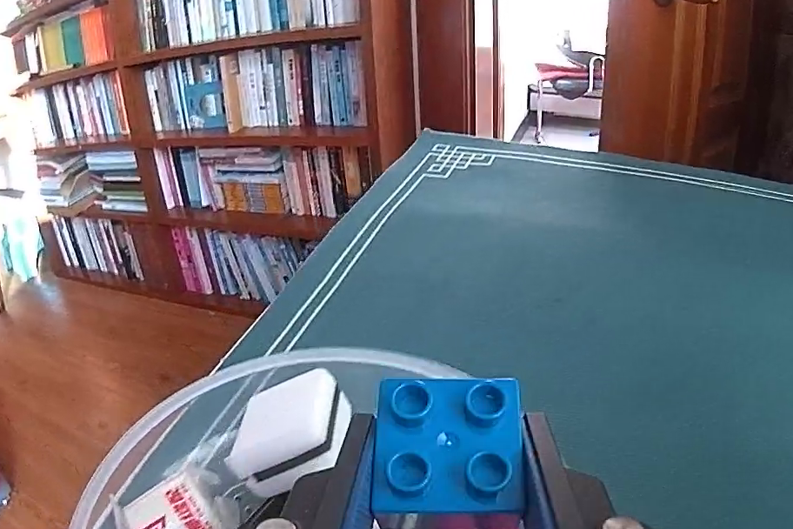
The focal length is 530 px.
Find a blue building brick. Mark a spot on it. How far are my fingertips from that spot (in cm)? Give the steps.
Where the fingertips would meet: pixel (445, 433), depth ≈ 13.1 cm
Blue building brick: pixel (449, 438), depth ≈ 10.6 cm
Ahead = object depth - fingertip depth = 10.6 - 13.1 = -2.5 cm
Right of the fingertips ≈ 0.1 cm
Down from the fingertips ≈ -0.5 cm
Straight-line distance = √(ahead² + right² + down²) = √((-2.5)² + 0.1² + (-0.5)²) = 2.6 cm
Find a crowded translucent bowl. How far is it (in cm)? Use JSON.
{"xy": [197, 415], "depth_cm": 25.0}
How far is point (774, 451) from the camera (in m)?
0.24
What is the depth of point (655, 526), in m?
0.22
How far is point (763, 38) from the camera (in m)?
0.81
